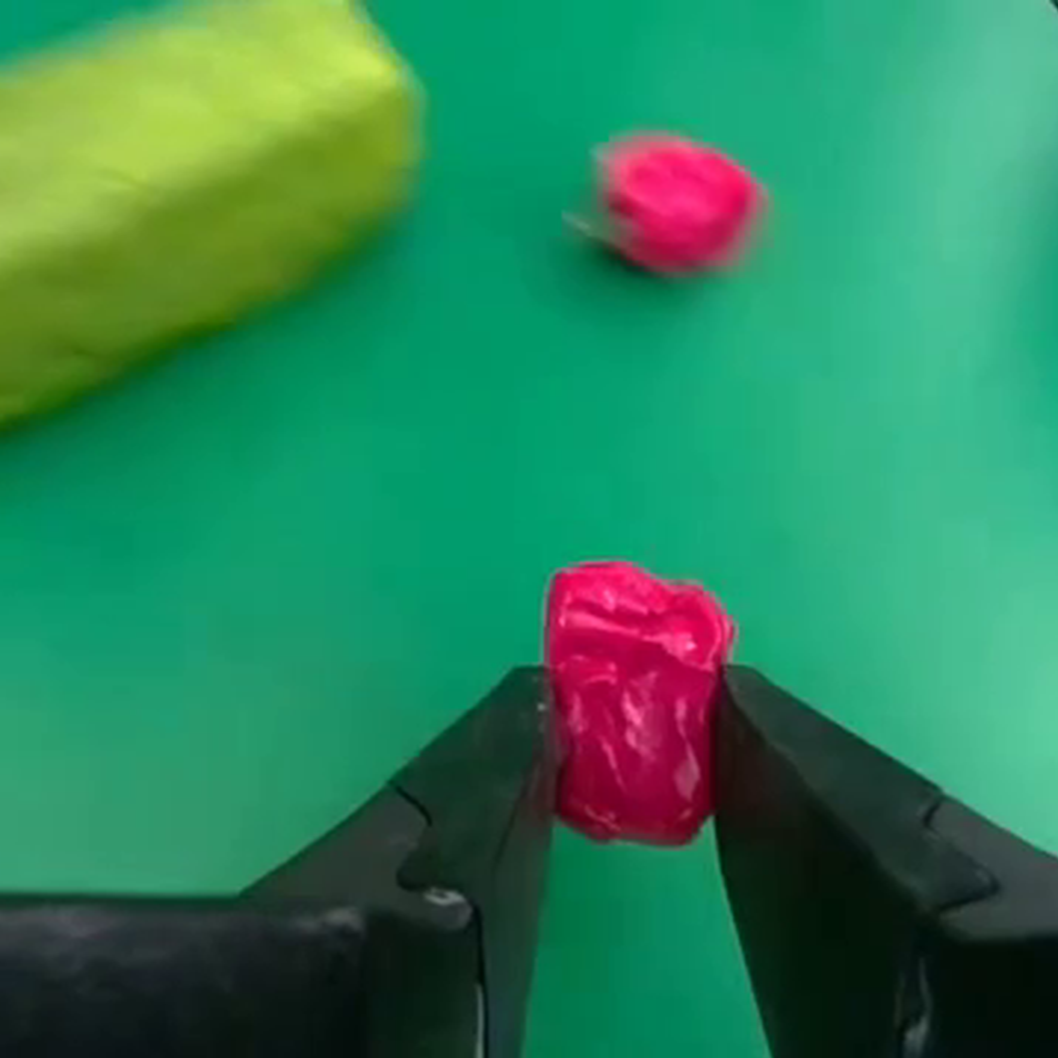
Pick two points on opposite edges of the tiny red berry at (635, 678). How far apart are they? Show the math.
Real size ≈ 2.9 cm
Edge pixels: (622, 839), (645, 571)
Apparent size = √((645 - 622)² + (839 - 571)²) = 269 px
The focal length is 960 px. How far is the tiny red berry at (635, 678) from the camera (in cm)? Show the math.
Depth = focal length · real size / apparent size = 960 · 2.9 / 269 = 10.3 cm
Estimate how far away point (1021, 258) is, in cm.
22.5
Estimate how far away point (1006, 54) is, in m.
0.27
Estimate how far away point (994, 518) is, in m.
0.18
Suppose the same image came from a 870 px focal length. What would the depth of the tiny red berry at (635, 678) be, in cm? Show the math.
Depth = focal length · real size / apparent size = 870 · 2.9 / 269 = 9.4 cm
